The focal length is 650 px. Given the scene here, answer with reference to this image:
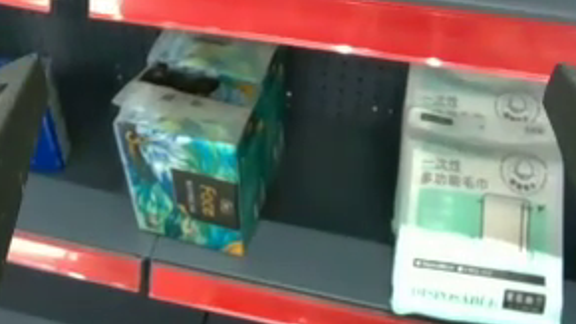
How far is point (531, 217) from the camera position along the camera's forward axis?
0.704m

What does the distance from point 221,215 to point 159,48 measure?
194 mm

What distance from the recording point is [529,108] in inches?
29.72

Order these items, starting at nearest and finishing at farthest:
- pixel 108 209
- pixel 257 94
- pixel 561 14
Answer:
pixel 561 14 → pixel 257 94 → pixel 108 209

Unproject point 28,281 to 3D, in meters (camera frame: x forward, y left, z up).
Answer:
(1.101, 0.440, -0.202)

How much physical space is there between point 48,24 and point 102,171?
0.722 ft

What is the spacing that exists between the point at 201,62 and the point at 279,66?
98 millimetres

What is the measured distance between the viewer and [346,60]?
0.827m

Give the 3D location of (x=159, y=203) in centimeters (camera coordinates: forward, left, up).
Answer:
(71.6, 14.0, -4.5)

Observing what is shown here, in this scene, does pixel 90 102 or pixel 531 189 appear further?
pixel 90 102

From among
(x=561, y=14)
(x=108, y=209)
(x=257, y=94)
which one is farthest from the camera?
(x=108, y=209)

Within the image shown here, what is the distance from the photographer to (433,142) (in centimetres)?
72.6

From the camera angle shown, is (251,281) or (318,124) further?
(318,124)

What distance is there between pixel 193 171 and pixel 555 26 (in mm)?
369

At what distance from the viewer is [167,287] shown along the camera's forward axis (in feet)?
2.420

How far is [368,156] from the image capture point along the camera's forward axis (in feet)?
2.794

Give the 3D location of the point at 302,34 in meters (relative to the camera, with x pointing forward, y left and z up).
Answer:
(0.453, -0.011, 0.090)

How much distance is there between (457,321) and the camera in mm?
690

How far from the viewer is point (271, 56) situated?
70.1cm

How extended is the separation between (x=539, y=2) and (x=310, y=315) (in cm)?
41.7

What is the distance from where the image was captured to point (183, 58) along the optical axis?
2.247ft

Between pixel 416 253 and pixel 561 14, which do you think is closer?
pixel 561 14

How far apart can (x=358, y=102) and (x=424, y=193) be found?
199 mm
